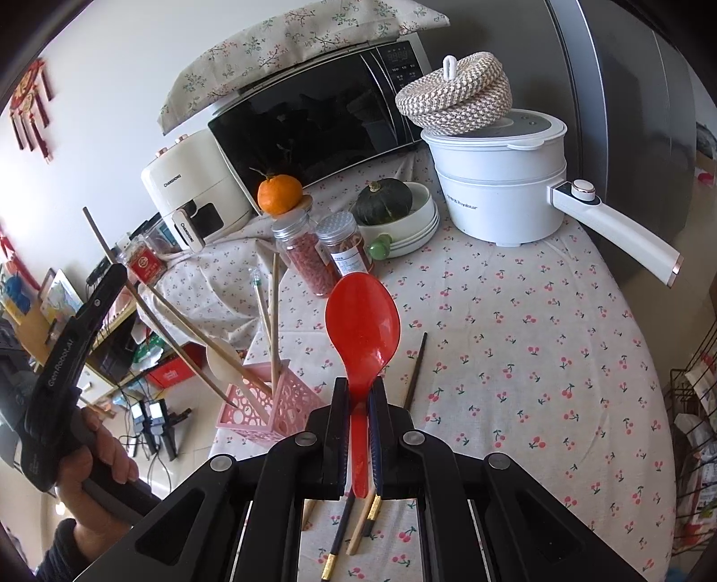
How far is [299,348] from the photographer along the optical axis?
405 mm

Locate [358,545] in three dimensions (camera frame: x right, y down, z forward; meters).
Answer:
(-0.002, 0.224, 0.200)

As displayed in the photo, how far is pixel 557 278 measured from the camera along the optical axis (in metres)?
0.31

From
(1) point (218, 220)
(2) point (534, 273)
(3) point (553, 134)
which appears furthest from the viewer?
(1) point (218, 220)

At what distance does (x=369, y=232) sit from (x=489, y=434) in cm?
32.3

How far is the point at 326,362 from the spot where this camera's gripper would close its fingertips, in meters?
0.25

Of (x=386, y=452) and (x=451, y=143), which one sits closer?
(x=386, y=452)

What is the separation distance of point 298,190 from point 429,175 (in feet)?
1.12

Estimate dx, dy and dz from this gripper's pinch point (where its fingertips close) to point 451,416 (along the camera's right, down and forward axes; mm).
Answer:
(92, 69, 133)

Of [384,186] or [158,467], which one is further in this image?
[158,467]

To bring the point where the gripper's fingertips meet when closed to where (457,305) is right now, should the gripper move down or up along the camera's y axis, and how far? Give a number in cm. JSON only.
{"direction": "up", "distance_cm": 4.9}

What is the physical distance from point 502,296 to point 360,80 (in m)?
0.48

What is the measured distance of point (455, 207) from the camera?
15.36 inches

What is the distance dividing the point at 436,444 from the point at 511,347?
0.26 meters

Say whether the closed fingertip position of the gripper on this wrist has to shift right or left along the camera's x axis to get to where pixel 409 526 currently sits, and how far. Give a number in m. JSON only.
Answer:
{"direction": "right", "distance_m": 0.045}

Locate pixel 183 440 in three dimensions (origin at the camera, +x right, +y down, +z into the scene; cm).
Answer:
(-63.6, 45.0, 76.8)

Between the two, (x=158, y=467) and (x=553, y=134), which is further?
(x=158, y=467)

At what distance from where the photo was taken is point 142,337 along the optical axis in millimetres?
763

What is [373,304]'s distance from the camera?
12.6 cm

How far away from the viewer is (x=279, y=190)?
41.7 centimetres

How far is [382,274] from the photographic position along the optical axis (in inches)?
17.47

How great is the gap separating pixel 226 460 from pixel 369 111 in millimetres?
599

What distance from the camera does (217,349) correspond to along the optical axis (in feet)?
0.83

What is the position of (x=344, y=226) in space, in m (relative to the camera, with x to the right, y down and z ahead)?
(-0.021, -0.119, 0.359)

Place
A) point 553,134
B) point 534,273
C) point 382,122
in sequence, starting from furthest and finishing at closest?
point 382,122 > point 534,273 > point 553,134

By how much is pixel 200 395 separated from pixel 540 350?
41.31 inches

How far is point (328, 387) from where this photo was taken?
34.5 centimetres
